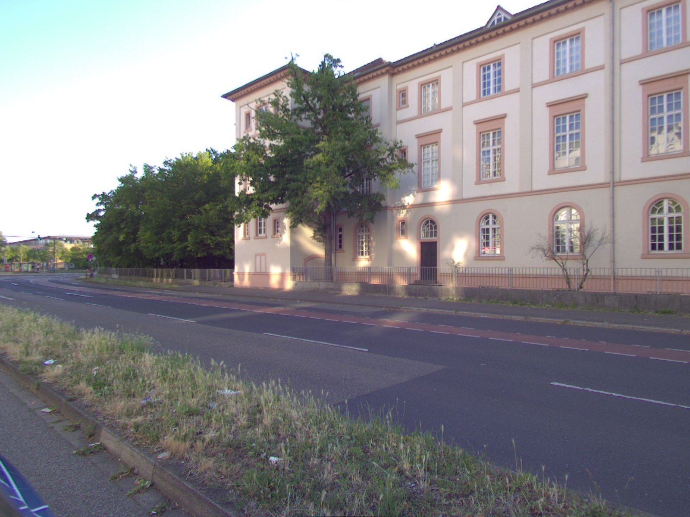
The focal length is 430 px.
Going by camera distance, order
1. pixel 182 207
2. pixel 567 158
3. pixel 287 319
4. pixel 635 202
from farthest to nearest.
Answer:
pixel 182 207 → pixel 567 158 → pixel 635 202 → pixel 287 319

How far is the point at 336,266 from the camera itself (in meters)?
27.9

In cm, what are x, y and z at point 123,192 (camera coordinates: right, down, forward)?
(-1935, -561, 3763)

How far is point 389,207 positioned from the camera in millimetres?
25256

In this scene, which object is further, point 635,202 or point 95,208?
point 95,208

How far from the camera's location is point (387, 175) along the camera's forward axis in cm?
2183

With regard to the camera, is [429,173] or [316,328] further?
[429,173]

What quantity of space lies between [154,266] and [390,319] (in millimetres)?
42964

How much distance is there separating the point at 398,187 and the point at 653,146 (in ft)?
35.0

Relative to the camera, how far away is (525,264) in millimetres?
20101

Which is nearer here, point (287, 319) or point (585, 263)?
point (287, 319)

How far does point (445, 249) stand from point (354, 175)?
6.32 meters

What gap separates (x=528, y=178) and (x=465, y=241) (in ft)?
13.9

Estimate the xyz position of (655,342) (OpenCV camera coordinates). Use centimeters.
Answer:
(641, 169, 889)

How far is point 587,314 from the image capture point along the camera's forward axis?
13242 millimetres

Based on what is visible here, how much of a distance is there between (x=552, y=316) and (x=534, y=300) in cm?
267

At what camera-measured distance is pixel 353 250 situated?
2687cm

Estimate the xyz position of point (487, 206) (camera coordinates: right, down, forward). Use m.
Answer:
(7.09, -2.52, 21.39)

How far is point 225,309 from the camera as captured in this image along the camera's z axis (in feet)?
52.8

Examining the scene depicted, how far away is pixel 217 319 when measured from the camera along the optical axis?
12.3m

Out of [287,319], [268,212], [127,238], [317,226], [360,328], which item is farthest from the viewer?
[127,238]

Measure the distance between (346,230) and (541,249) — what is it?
11.8 m

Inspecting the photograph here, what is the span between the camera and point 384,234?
82.8ft
